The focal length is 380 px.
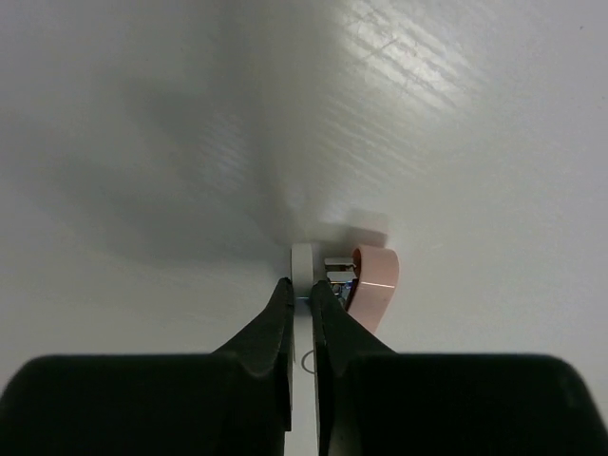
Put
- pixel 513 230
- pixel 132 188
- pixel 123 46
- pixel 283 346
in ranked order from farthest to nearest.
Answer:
pixel 513 230, pixel 132 188, pixel 123 46, pixel 283 346

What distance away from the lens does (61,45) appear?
0.11 meters

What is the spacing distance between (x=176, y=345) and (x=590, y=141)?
20.5cm

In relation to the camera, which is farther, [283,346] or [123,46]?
[123,46]

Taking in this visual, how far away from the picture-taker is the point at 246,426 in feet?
0.12

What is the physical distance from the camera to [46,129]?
0.12 metres

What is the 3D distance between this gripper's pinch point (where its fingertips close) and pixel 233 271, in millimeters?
36

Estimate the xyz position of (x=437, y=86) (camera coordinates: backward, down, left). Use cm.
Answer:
(-12.1, -4.8, -4.1)

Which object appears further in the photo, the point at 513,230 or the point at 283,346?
the point at 513,230

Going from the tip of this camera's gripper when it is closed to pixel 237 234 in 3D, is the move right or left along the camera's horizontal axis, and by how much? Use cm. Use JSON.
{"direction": "left", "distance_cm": 2.7}

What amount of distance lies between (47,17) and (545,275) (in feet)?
0.71

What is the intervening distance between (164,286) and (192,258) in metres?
0.02

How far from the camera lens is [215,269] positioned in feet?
0.54

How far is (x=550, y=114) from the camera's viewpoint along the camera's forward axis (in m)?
0.13

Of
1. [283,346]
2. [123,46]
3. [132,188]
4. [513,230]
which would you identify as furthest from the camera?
[513,230]

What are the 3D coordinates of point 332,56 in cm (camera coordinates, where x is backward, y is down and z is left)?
(-11.4, -5.4, -0.7)

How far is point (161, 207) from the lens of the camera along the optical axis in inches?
5.66

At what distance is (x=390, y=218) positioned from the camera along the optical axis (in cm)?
15.2

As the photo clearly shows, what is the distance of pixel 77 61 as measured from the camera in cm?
11.2

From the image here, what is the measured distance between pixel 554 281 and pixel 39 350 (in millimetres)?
262

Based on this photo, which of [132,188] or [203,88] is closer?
[203,88]

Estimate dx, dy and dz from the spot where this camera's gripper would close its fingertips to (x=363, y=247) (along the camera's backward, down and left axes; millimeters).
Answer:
(-3, -16, -24)

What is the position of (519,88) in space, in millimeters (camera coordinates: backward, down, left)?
(-123, -48, -69)

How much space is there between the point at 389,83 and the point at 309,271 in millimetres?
72

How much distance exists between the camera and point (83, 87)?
116mm

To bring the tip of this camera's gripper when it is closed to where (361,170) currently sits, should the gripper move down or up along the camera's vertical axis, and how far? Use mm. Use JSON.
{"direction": "up", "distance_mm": 45}

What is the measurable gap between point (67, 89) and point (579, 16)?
15.8cm
